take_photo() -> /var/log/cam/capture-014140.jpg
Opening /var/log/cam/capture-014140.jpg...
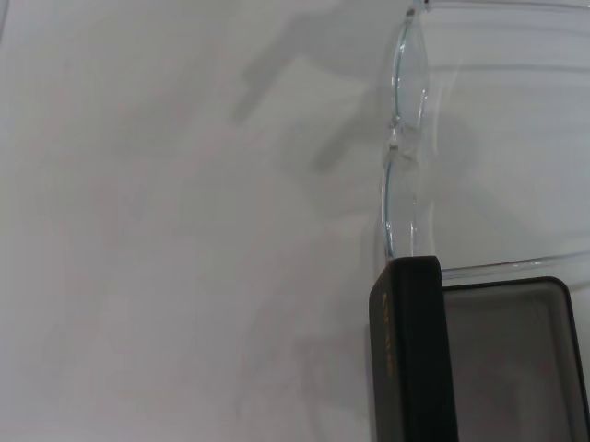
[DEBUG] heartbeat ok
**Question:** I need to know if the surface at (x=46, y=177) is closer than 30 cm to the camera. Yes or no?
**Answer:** No

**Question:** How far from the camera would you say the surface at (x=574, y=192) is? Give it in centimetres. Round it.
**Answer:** About 38 cm

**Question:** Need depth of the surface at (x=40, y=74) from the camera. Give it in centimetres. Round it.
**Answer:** About 47 cm

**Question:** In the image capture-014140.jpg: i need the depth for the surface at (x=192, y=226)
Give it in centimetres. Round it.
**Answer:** About 41 cm

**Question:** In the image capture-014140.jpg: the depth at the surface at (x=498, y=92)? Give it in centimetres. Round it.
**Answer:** About 41 cm

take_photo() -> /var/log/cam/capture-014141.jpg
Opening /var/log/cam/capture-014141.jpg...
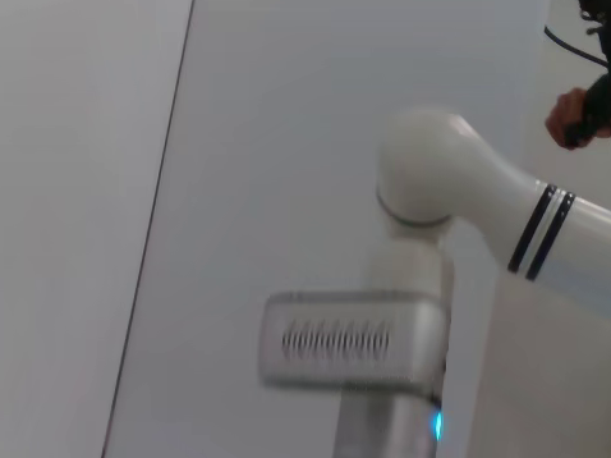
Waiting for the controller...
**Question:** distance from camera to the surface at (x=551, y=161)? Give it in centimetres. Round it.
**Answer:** About 170 cm

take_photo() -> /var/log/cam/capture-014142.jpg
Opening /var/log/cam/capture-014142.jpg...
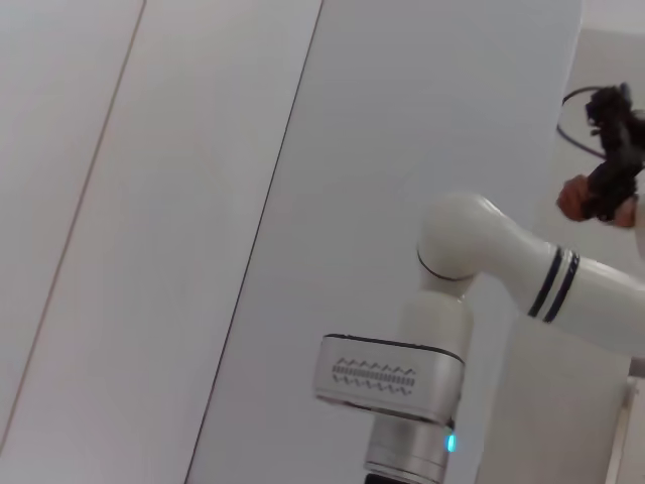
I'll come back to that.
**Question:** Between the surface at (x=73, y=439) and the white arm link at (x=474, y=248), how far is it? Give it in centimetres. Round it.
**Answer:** About 44 cm

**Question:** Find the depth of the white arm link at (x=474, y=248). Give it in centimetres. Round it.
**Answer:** About 55 cm

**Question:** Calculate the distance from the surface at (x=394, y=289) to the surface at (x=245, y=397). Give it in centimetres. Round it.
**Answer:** About 26 cm

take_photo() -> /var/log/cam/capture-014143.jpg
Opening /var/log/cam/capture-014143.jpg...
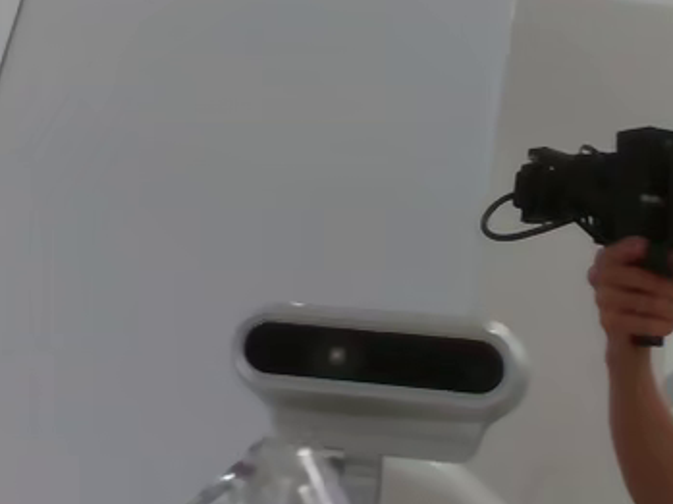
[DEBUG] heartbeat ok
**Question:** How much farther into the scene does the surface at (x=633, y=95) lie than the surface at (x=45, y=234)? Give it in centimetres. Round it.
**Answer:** About 102 cm

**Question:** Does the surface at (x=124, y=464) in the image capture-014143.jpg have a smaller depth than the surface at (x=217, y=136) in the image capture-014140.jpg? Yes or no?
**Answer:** No

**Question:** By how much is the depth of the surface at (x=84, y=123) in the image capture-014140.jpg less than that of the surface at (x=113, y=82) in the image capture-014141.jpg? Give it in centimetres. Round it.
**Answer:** 31 cm

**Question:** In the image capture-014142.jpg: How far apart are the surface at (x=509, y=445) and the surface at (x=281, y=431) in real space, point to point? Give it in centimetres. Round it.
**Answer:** About 107 cm

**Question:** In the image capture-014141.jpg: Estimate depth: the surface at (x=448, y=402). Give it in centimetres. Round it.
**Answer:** About 80 cm

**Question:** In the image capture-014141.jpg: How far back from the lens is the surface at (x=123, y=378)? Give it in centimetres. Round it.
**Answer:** About 86 cm

